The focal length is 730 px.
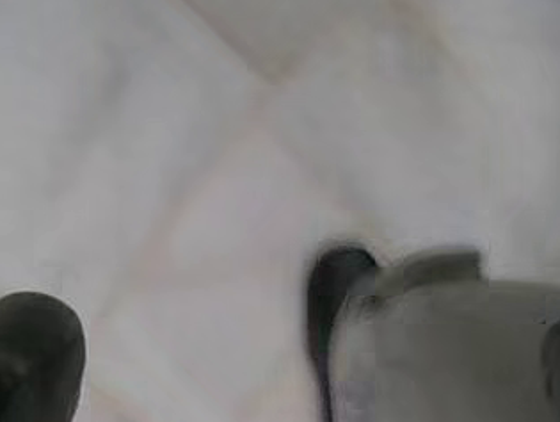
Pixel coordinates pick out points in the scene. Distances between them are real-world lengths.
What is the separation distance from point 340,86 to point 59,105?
0.757 feet

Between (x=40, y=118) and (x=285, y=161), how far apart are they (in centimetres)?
20.5

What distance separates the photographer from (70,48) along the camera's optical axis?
23.96 inches

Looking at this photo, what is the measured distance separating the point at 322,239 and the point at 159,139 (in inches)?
6.21

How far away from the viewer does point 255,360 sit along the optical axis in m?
0.60

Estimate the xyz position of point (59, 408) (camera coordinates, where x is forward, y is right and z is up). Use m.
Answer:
(0.085, -0.026, -0.024)

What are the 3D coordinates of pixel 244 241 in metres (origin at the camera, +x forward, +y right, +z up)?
(0.606, -0.030, -0.026)

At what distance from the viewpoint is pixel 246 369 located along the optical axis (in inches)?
23.72

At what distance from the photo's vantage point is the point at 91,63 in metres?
0.61

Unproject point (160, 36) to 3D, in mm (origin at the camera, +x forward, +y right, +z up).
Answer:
(609, -97, 140)

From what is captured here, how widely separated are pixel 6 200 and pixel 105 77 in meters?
0.13

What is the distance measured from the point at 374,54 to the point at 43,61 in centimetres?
27.0

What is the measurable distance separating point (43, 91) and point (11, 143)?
0.05 meters

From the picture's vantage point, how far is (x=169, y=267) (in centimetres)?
60.6

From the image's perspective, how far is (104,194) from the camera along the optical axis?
60.7 cm

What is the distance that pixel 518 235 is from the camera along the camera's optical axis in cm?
60.9

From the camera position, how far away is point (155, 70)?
0.61 m

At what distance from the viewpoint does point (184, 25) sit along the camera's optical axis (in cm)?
60.9
